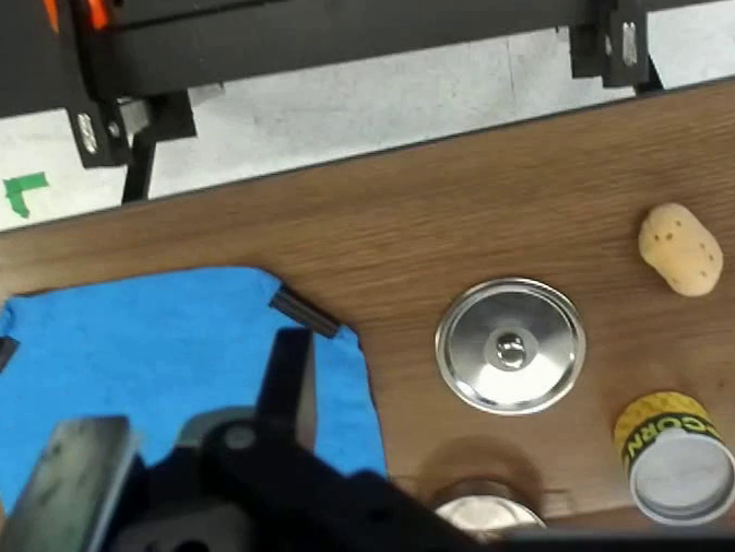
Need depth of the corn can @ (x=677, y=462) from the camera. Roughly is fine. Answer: 50 cm.
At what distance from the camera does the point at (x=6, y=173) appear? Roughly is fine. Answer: 138 cm.
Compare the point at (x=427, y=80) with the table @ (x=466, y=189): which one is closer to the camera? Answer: The table @ (x=466, y=189).
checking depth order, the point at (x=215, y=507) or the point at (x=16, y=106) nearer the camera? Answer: The point at (x=215, y=507).
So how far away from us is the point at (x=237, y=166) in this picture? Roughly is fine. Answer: 124 cm.
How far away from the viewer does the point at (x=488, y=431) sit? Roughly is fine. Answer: 56 cm.
